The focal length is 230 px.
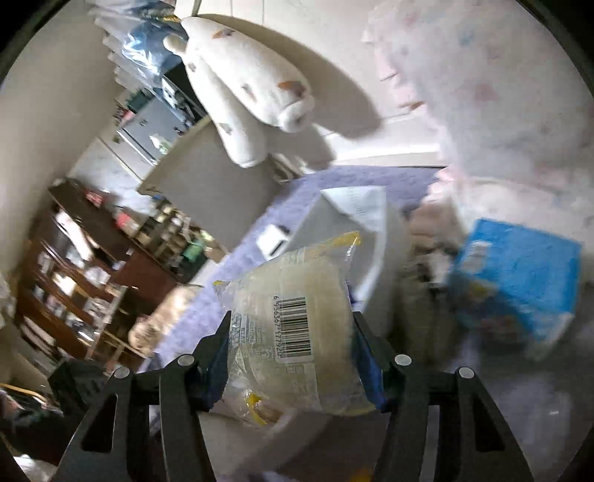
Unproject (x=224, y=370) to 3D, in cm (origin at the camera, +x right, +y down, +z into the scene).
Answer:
(-2.9, 4.8, 8.5)

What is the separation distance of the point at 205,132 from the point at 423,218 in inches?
26.16

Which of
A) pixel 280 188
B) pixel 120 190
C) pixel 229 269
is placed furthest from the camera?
pixel 120 190

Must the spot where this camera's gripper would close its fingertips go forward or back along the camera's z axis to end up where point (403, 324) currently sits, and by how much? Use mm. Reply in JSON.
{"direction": "forward", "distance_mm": 55}

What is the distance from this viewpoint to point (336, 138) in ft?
1.448

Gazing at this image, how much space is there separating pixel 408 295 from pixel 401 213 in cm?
16.7

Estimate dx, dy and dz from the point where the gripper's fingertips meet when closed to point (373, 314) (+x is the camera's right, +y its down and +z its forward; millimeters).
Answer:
(65, 11, 50)

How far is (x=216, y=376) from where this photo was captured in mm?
77

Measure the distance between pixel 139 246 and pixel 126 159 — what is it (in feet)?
3.153

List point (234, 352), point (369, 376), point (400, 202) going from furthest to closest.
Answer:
point (400, 202) → point (234, 352) → point (369, 376)

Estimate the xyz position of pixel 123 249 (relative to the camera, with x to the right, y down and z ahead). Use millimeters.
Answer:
(-1691, -82, 1813)

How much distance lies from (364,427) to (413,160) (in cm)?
39.6

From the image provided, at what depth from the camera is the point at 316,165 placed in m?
0.598

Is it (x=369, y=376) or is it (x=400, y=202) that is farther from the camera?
(x=400, y=202)

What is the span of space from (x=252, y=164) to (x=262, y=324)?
1.686ft

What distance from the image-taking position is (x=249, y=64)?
10.87 inches

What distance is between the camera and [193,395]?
0.204ft

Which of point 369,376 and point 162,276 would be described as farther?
point 162,276

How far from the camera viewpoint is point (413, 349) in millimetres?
179

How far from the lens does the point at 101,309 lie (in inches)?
66.86

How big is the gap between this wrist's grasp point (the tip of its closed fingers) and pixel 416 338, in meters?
0.127

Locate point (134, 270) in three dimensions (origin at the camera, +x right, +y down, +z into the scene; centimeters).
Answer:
(-160.7, 12.3, 190.6)

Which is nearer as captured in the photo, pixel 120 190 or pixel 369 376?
pixel 369 376

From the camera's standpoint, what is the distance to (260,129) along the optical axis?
19.18 inches

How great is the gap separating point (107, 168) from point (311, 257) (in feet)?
8.967

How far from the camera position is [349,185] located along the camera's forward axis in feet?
1.402

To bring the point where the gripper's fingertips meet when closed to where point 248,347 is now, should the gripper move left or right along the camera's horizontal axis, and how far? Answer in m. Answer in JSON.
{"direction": "left", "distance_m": 0.022}
